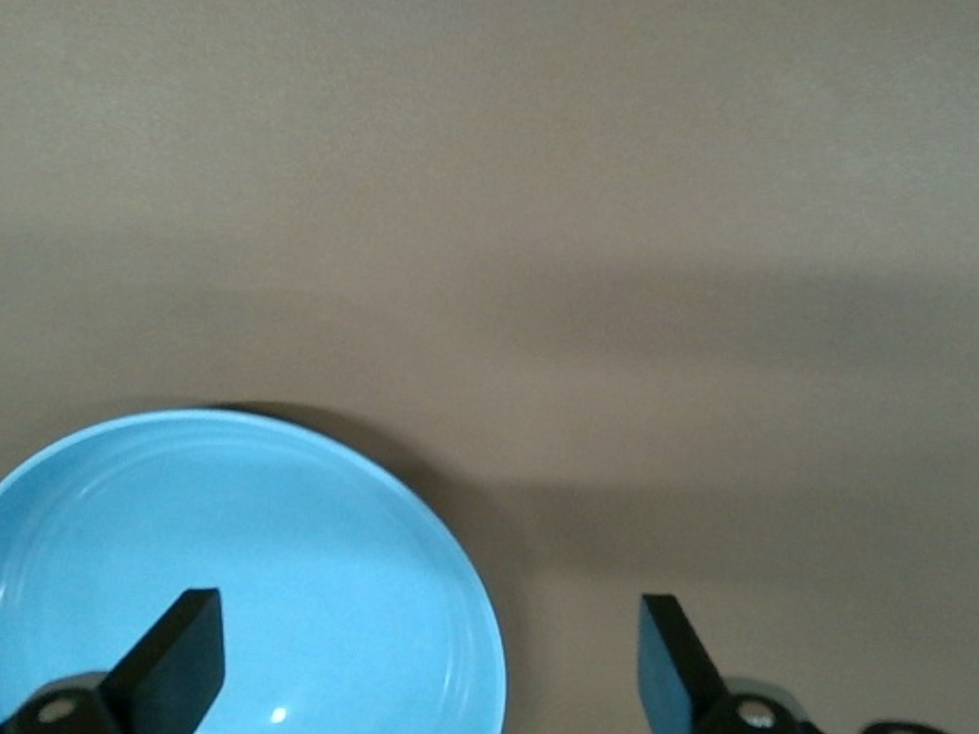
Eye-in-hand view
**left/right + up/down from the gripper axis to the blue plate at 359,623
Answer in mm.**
left 34 mm, then down 50 mm

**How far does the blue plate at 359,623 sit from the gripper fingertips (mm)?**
108 mm

